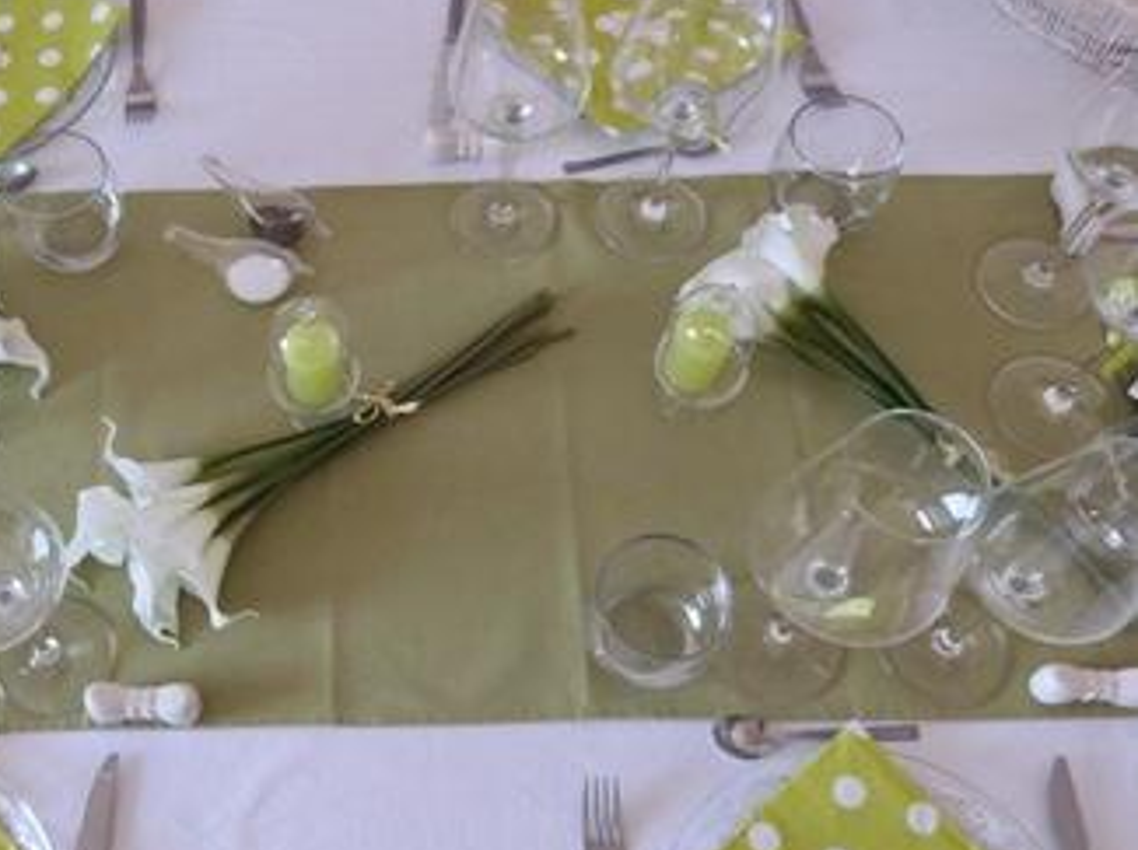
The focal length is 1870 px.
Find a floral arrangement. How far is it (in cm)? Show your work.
Location: (250, 477)
Edges: (71, 564), (554, 302)
Size in the image = sqrt((554 - 71)^2 + (564 - 302)^2) = 549 px
True size: about 33.6 cm
Depth = focal length * true size / size in the image = 1870 * 33.6 / 549 = 114.4 cm
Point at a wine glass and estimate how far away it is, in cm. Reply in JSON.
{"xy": [691, 78], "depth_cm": 133.0}
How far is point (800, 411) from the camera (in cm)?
121.9
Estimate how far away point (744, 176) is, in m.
1.325
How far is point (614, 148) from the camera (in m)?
1.343
